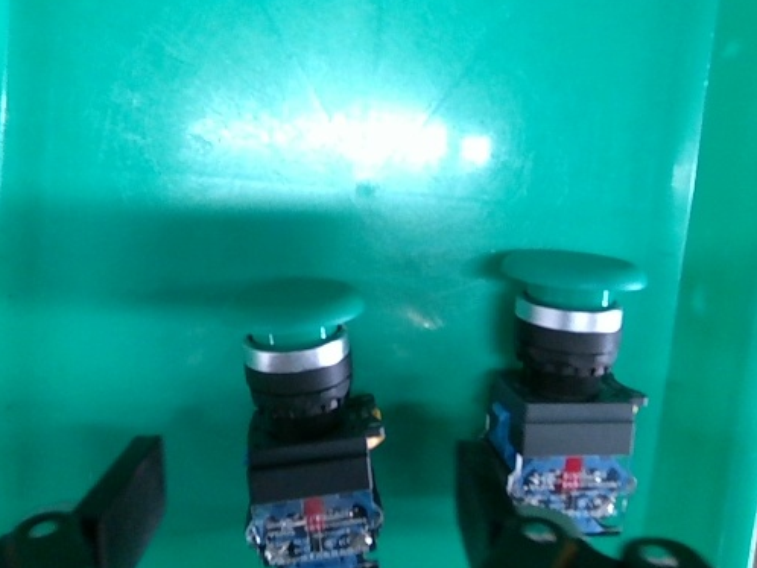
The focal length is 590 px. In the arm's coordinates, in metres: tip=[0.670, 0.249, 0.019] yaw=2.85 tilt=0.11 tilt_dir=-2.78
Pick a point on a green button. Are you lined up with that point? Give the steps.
Green button: pixel (303, 398)
Spot straight below the gripper: (314, 462)
Gap right in the picture: about -0.003 m
Gap up in the picture: about 0.019 m
Picture right, in the arm's axes = (cos(yaw), sin(yaw)) = (cos(2.85), sin(2.85)) = (-0.958, 0.287)
Picture up, in the arm's axes = (-sin(yaw), cos(yaw)) = (-0.287, -0.958)
Move = gap right * picture right + gap up * picture up = -0.003 * (-0.958, 0.287) + 0.019 * (-0.287, -0.958) = (-0.003, -0.019) m
Target = tip + move = (0.670, 0.249) + (-0.003, -0.019) = (0.667, 0.230) m
Distance to move = sqrt((-0.003)^2 + (-0.019)^2) = 0.019 m
Lined up (within 0.02 m)? 0.019 < 0.02, so yes
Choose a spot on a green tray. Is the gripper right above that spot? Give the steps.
Green tray: pixel (318, 66)
Spot straight below the gripper: (314, 462)
Gap right in the picture: about 0.005 m
Gap up in the picture: about 0.113 m
Picture right, in the arm's axes = (cos(yaw), sin(yaw)) = (cos(2.85), sin(2.85)) = (-0.958, 0.287)
Picture up, in the arm's axes = (-sin(yaw), cos(yaw)) = (-0.287, -0.958)
Move = gap right * picture right + gap up * picture up = 0.005 * (-0.958, 0.287) + 0.113 * (-0.287, -0.958) = (-0.037, -0.107) m
Target = tip + move = (0.670, 0.249) + (-0.037, -0.107) = (0.633, 0.142) m
Distance to move = sqrt((-0.037)^2 + (-0.107)^2) = 0.113 m
Lined up (within 0.02 m)? 0.113 >= 0.02, so no
